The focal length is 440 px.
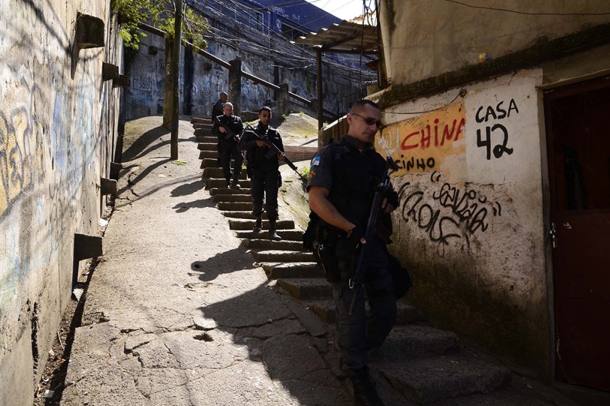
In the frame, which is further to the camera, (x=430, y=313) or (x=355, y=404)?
(x=430, y=313)

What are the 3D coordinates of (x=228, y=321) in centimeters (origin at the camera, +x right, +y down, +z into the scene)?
(-64, 100, 375)

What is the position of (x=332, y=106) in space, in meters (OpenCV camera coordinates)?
(1.56, -5.44, 24.90)

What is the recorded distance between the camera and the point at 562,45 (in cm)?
327

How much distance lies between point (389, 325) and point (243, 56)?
2109 centimetres

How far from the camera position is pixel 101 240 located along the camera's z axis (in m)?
4.60

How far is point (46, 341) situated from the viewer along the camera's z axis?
10.3 feet

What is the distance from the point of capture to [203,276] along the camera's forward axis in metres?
4.68

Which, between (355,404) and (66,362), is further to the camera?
(66,362)

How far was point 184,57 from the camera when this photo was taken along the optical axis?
18237 mm

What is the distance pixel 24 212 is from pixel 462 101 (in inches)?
140

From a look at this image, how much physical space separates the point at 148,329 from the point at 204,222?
3133 mm

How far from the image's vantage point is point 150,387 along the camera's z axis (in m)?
2.79

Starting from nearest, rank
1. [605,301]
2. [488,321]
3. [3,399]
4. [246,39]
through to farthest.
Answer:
[3,399]
[605,301]
[488,321]
[246,39]

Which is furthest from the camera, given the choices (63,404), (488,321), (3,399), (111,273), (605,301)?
(111,273)

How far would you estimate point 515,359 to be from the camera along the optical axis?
353 centimetres

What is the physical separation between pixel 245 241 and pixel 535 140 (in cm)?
364

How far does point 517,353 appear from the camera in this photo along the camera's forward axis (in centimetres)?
352

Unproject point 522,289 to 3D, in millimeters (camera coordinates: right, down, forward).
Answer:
(1722, 688, 3510)

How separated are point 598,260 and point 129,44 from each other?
10.9m

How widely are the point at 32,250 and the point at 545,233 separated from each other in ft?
11.7

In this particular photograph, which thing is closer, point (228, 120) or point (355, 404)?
point (355, 404)

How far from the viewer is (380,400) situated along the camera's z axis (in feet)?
8.68
